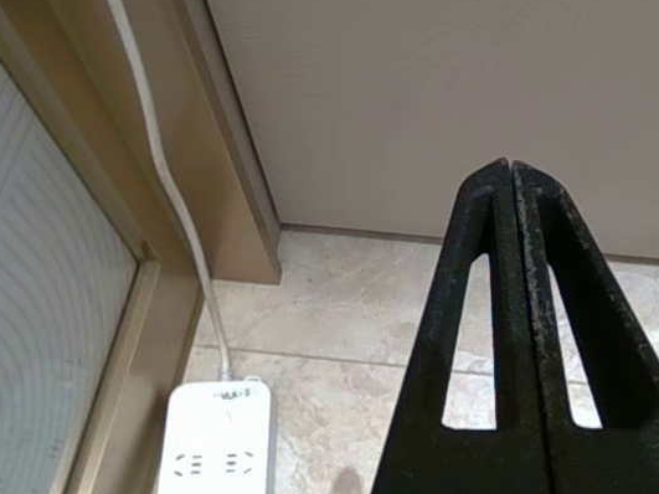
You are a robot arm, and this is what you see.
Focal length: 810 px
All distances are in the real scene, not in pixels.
Q1. How far off is pixel x=34, y=262 from pixel x=377, y=51? Roughly is fine.
A1. 27 cm.

Q2. Work out how far pixel x=209, y=302 is from pixel x=506, y=123. Roughly is fine.
A2. 30 cm.

Q3. What's the camera depth reading for pixel x=34, y=262? Roughly is fine.
A3. 56 cm.

Q4. What distance separates pixel x=209, y=302 from the camera? Roughly is fine.
A4. 72 cm.

Q5. I'd like to know which is nearer the camera: pixel x=506, y=123 or pixel x=336, y=298.
A5. Pixel x=506, y=123.

Q6. Which of pixel x=268, y=221 and pixel x=377, y=51 is at the greater distance from the camera?
A6. Pixel x=268, y=221.

